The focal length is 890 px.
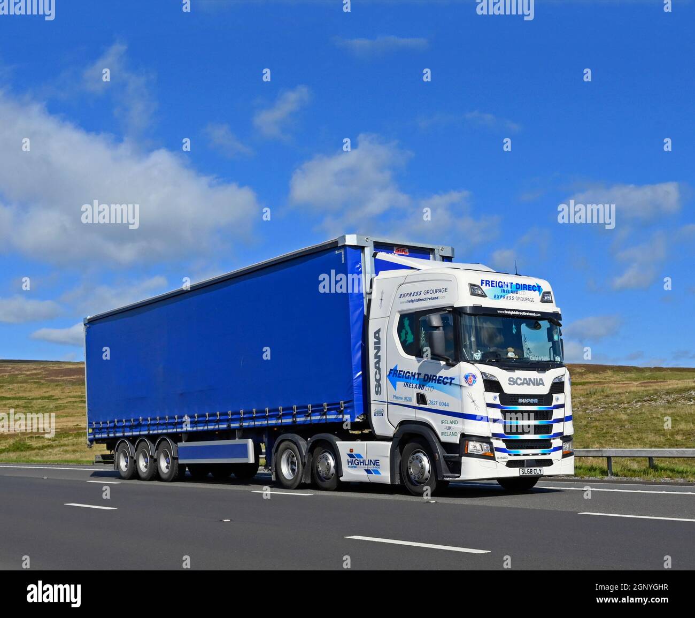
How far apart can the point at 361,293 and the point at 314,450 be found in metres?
3.17

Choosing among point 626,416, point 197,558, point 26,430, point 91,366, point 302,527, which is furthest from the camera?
point 26,430

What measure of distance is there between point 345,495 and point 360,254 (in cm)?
412

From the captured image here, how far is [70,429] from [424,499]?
4946 cm

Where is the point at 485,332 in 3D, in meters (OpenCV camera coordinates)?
(2.15, 0.36, 13.90)

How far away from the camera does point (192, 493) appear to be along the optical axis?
16859 millimetres

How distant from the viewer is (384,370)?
48.6 ft

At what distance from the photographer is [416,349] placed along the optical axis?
14266 mm

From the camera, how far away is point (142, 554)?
8773 mm

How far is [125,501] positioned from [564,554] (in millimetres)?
9238

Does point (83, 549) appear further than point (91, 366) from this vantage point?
No

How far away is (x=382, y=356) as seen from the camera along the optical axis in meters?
14.8

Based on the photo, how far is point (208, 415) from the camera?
19.2m

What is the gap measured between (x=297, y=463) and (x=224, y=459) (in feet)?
9.30

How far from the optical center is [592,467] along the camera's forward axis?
19469mm

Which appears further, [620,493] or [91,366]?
[91,366]

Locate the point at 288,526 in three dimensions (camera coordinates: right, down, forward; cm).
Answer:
(-71, 261, 1066)

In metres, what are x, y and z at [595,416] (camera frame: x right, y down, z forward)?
(11.92, 5.14, 42.75)

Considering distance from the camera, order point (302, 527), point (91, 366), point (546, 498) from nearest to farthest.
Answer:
point (302, 527)
point (546, 498)
point (91, 366)

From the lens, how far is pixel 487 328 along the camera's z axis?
1395cm

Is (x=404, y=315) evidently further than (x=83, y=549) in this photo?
Yes

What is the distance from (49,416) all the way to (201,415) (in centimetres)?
5394
